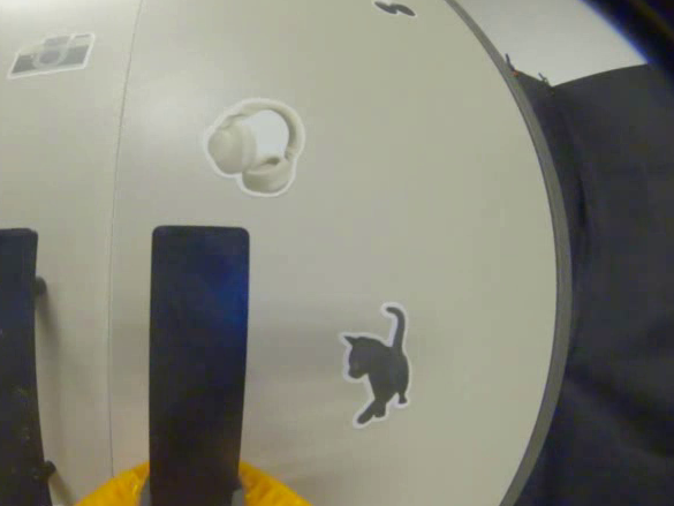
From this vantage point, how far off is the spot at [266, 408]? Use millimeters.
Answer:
The depth is 138 millimeters.
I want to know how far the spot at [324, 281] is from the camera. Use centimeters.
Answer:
Its depth is about 16 centimeters.
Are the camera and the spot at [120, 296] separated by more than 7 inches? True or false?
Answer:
false
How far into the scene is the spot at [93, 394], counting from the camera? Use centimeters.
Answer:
It's 12 centimeters away.
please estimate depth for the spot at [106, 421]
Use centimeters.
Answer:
The depth is 12 centimeters.
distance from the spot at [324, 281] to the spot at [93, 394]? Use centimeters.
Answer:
roughly 11 centimeters
